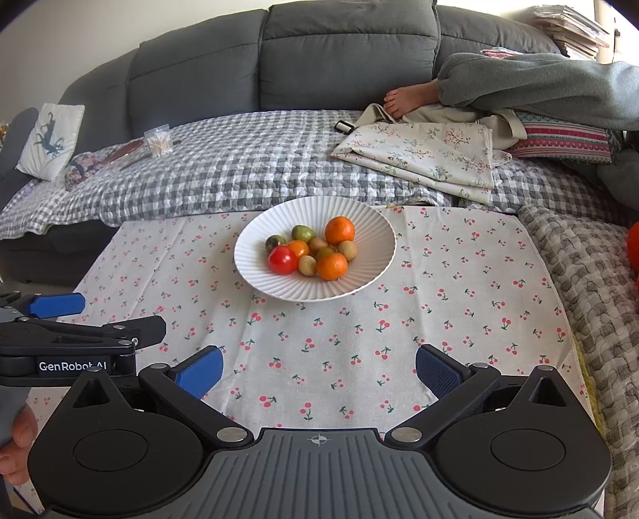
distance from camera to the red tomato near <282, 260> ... 37 cm.
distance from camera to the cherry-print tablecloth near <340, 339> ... 33 cm.
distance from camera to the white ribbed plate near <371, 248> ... 40 cm.
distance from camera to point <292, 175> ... 52 cm.
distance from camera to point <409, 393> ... 27 cm.
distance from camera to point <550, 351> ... 26 cm.
